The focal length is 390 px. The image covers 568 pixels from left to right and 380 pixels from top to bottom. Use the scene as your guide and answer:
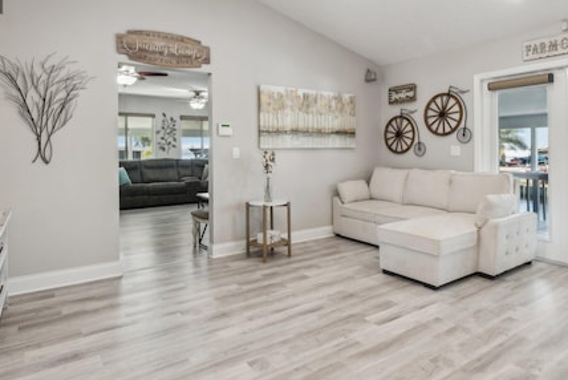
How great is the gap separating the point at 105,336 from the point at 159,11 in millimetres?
3184

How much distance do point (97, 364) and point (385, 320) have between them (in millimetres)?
1902

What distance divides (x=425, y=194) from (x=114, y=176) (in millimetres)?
3633

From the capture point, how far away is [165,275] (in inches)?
163

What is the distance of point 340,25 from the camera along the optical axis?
496 centimetres

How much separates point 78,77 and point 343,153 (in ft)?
11.2

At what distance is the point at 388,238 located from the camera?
3.87 m

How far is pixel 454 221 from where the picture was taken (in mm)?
4045

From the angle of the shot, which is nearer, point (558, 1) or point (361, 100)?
point (558, 1)

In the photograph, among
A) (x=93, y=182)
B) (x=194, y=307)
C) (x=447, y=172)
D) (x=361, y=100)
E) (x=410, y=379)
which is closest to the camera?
(x=410, y=379)

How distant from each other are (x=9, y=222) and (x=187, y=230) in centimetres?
276

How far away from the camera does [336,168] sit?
565 cm

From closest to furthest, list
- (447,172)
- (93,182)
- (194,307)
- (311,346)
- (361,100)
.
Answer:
(311,346) < (194,307) < (93,182) < (447,172) < (361,100)

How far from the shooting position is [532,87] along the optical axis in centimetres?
414

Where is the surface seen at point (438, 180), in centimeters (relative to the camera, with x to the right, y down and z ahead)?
(198, -13, 487)

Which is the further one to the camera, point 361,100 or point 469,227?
point 361,100

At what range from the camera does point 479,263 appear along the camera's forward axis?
12.4ft

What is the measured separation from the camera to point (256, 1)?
188 inches

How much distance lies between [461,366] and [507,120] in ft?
10.9

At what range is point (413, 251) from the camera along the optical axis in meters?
3.65

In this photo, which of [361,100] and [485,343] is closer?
[485,343]

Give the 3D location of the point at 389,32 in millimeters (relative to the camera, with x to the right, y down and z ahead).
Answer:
(1375, -2043, 4853)

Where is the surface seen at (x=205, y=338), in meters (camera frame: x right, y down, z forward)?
(-0.52, 0.99, 2.82)
